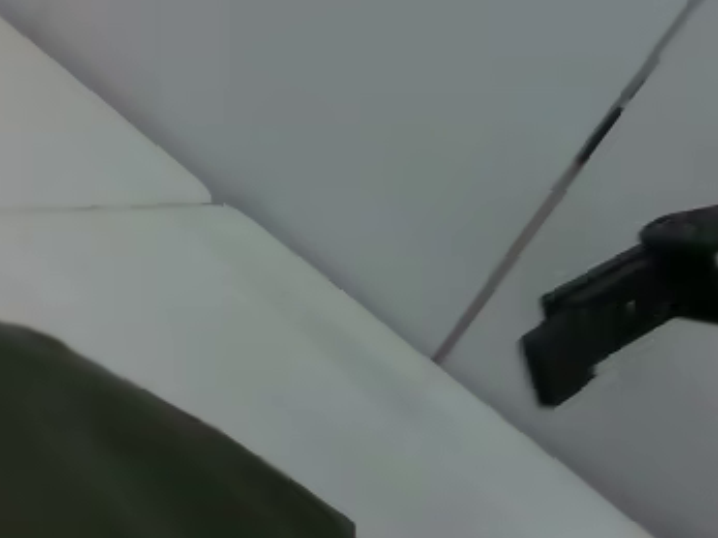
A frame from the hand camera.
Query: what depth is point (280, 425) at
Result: 58.9 centimeters.
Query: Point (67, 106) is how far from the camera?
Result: 80.7 centimeters.
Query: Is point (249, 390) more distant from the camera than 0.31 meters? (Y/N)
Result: Y.
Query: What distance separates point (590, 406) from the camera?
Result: 79.4 centimeters.
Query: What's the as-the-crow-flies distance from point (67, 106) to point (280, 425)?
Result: 31.9 centimeters.
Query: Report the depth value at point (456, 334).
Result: 81.6 centimeters.
